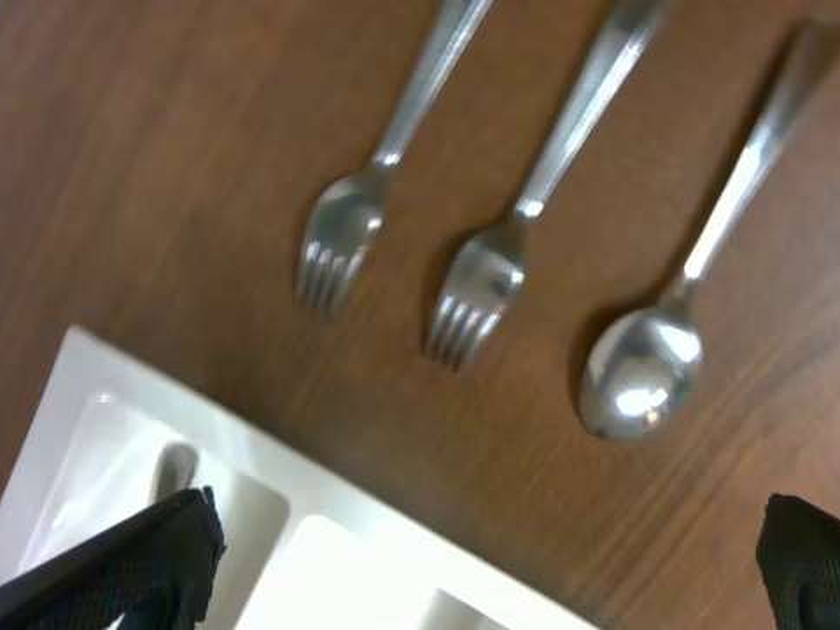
[request] Pick the item nearer the photo's left edge: the spoon handle at (816, 44) or the thin metal handle at (462, 28)?
Options: the thin metal handle | the spoon handle
[reply] the thin metal handle
[request] To make the spoon handle at (816, 44)'s bounding box enclose the thin metal handle at (462, 28) as well, do you extend it on the left or right side?
Options: right | left
[reply] left
